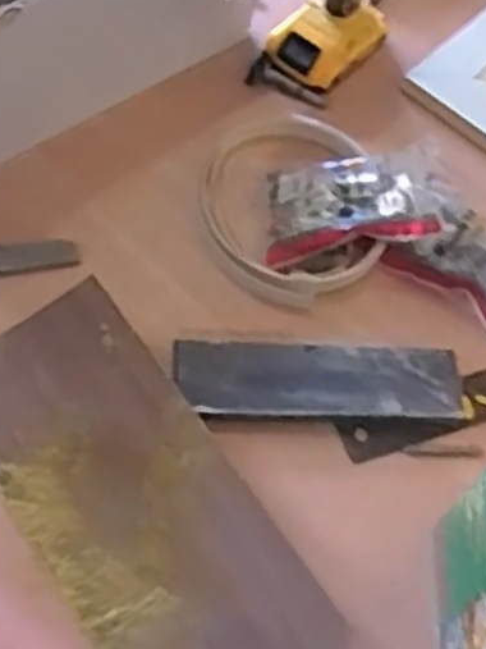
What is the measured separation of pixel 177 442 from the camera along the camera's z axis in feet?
2.371

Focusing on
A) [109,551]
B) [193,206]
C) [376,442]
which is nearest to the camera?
[109,551]

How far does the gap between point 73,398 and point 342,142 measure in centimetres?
34.2

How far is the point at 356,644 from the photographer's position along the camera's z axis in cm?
69.1

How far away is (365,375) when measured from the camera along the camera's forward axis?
0.768 m

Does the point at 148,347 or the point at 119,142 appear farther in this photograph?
the point at 119,142

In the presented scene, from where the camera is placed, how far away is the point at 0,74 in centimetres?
74.3

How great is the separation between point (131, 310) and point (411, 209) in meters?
0.245

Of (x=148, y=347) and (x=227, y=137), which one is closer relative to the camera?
(x=148, y=347)

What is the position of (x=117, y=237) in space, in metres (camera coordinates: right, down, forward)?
(-0.106, -0.074, 0.822)

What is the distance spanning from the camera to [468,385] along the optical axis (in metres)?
0.795

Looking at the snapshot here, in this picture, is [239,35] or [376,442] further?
[239,35]

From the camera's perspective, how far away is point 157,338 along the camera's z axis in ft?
2.504

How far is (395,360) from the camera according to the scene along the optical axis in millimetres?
774

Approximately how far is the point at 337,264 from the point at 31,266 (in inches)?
9.87

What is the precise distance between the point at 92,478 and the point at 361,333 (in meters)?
0.240

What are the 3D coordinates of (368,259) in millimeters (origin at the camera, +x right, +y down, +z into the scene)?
(104, -55, 821)

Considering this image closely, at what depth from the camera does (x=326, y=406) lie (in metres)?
0.753

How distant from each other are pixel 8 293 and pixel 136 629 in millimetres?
272

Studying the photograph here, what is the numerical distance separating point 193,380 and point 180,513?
0.101 meters

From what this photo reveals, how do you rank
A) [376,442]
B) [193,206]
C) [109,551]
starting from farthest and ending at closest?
[193,206], [376,442], [109,551]

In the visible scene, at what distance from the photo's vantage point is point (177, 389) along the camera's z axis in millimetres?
738

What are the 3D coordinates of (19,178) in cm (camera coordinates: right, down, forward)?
(-20.2, -13.2, 86.9)
